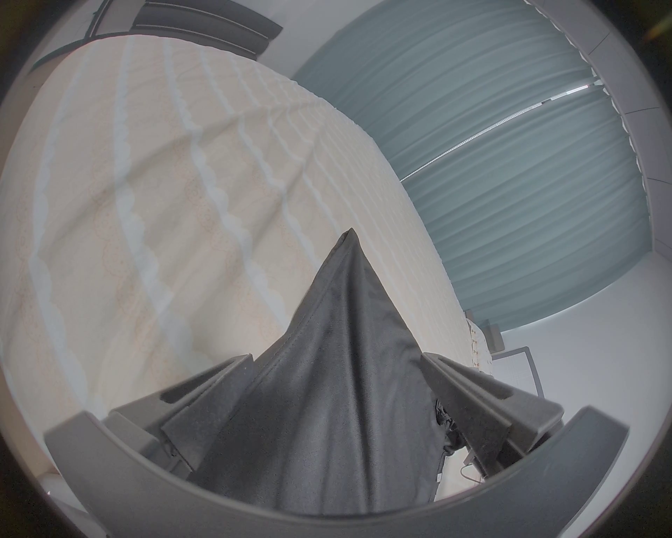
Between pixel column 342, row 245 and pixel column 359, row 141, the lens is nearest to pixel column 342, row 245.
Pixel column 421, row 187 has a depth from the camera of 1291 millimeters.
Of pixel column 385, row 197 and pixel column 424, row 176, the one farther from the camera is pixel column 424, row 176.
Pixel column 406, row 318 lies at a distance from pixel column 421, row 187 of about 1329 millimeters.
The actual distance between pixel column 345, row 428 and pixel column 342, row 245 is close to 208 millimeters.
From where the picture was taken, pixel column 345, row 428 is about 138 millimeters away.
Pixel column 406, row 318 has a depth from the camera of 332 millimeters.
